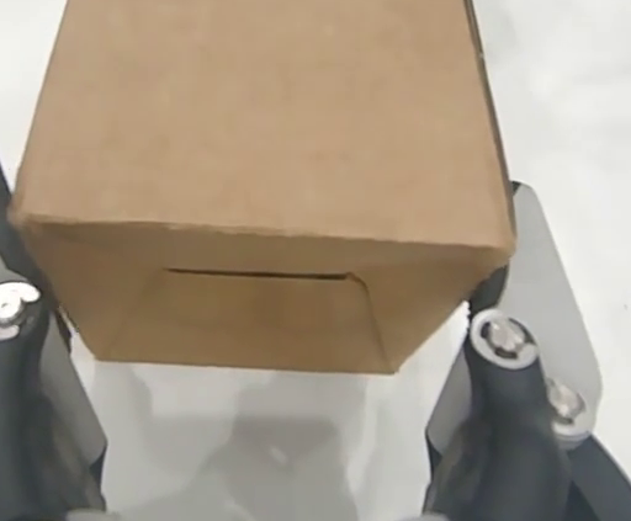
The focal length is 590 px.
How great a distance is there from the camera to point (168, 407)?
15.4 centimetres

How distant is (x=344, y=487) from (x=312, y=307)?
6.1cm

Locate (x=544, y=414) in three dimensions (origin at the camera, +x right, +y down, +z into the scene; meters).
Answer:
(0.030, 0.020, 0.083)

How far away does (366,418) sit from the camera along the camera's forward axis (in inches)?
6.33

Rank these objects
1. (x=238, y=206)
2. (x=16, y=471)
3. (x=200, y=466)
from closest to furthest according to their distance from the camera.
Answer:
(x=16, y=471)
(x=238, y=206)
(x=200, y=466)

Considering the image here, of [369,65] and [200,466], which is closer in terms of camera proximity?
[369,65]

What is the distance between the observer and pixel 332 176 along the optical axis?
0.093 metres

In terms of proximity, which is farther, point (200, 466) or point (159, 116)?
point (200, 466)

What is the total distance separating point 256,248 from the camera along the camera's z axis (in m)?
0.091

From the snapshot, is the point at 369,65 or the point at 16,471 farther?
the point at 369,65

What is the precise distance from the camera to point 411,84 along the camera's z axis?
10.2 centimetres

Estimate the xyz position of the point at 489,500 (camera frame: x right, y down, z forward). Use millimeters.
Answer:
(20, 27, 73)

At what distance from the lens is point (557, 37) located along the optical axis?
9.26 inches

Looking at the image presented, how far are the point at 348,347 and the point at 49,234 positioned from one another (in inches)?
2.83

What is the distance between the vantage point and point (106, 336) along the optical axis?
13.1 centimetres

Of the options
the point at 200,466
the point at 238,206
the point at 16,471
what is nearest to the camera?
the point at 16,471

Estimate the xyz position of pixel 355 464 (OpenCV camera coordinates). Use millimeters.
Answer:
(10, 50, 155)

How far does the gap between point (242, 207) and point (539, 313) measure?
0.050 meters

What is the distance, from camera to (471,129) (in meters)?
0.100

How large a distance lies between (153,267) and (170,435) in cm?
6.9

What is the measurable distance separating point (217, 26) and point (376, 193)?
44 mm

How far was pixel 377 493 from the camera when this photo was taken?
6.05 inches

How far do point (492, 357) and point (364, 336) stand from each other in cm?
4.4
